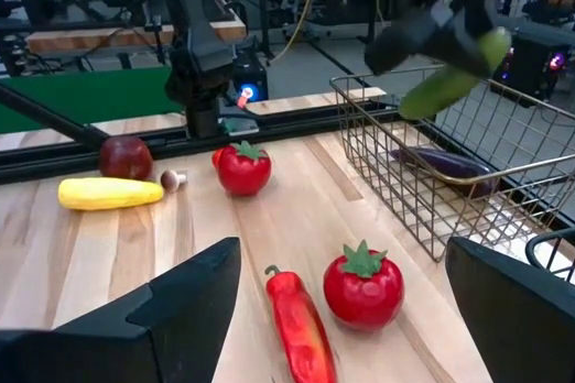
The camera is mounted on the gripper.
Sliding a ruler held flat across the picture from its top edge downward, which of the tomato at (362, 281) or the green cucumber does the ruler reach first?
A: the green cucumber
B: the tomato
A: the green cucumber
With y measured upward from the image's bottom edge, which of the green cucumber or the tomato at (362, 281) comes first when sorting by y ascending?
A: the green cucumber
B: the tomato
B: the tomato
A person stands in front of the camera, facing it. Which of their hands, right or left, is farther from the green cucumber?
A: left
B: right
B: right
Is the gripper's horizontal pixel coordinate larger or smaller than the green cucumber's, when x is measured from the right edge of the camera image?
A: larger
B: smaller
A: larger
